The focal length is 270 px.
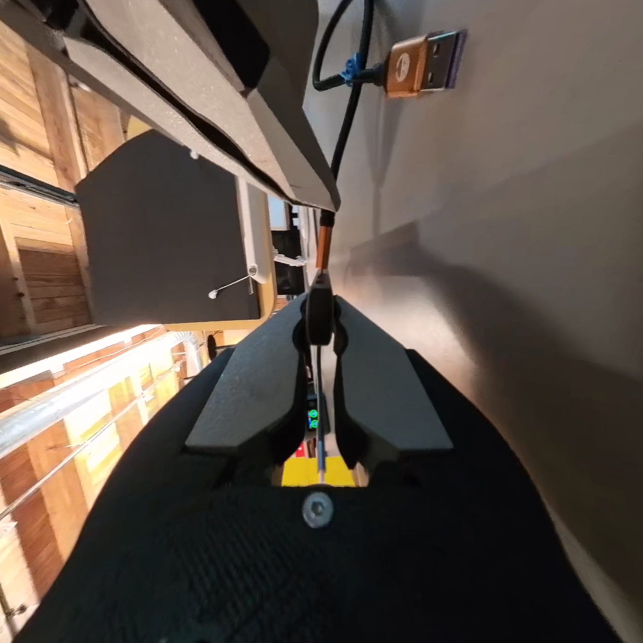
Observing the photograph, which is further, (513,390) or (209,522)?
(513,390)

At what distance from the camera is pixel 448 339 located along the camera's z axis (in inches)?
3.95

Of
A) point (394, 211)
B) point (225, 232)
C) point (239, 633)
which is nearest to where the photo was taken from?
point (239, 633)

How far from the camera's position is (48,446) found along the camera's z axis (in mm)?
2671

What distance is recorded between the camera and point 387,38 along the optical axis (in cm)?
12.1

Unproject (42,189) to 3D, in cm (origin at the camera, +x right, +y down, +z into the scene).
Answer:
(-274.1, -129.4, 264.9)

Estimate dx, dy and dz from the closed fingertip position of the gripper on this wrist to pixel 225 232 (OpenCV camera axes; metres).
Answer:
(-0.130, -0.105, 0.213)

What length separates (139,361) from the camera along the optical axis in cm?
332.7

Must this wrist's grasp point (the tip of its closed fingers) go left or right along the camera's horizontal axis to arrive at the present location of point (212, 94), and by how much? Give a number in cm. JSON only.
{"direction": "left", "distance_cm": 3.1}

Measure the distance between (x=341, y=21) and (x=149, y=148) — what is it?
13.95 inches

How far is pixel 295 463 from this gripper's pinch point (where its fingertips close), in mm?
252

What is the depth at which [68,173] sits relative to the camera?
3.414 meters

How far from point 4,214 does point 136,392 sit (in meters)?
2.508

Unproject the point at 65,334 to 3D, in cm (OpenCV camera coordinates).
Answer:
(-265.6, 13.4, 279.5)

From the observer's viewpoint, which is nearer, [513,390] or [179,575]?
[179,575]

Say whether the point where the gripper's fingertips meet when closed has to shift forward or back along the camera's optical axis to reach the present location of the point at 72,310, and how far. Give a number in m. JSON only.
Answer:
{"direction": "forward", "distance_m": 3.260}

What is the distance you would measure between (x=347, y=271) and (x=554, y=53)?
0.189 m

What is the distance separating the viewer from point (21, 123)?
9.816ft

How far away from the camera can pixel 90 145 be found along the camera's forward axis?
4103 millimetres

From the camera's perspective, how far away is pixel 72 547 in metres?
2.890

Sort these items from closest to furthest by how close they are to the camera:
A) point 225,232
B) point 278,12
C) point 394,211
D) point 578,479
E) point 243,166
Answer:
point 578,479 → point 278,12 → point 243,166 → point 394,211 → point 225,232

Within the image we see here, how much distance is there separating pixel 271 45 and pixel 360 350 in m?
0.101

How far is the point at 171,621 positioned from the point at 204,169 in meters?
0.433

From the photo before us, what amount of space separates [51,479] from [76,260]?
2603mm

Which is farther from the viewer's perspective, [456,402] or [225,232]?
[225,232]

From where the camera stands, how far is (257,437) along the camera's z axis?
0.066 m

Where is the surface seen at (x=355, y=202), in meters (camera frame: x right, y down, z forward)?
(0.024, -0.086, 0.195)
